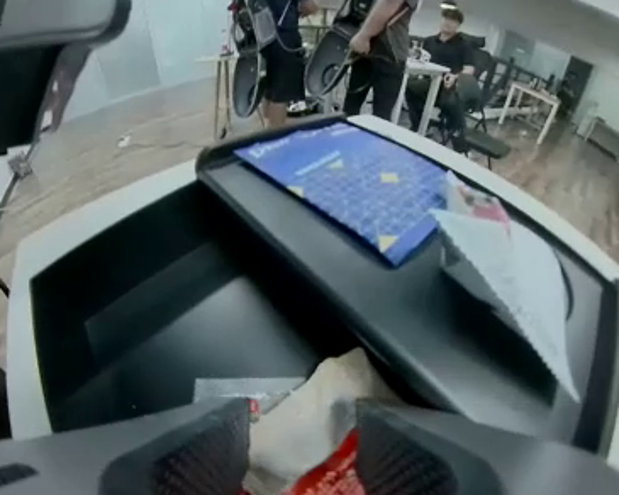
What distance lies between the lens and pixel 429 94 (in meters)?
1.87

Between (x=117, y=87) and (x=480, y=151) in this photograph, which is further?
(x=117, y=87)

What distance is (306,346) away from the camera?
0.459 feet

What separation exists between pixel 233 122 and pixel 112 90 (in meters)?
3.18

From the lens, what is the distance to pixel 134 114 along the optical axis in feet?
9.75

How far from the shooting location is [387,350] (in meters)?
0.08

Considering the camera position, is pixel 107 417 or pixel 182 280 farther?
pixel 182 280

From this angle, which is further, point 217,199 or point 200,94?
point 200,94

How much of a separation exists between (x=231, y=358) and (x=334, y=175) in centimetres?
12.0

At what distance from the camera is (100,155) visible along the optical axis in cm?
211.0

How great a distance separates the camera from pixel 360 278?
0.10 meters

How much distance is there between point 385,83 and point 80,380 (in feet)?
6.02

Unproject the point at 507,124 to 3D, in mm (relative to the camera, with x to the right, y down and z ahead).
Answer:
(3144, -2022, 3361)

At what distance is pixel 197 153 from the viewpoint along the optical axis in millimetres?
2032

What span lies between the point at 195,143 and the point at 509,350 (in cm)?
258.3

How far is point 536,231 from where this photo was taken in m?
0.13

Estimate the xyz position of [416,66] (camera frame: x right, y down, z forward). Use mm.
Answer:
(727, -1248, 1521)

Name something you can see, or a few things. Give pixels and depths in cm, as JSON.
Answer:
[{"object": "black tray", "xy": [80, 283], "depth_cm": 12.8}]
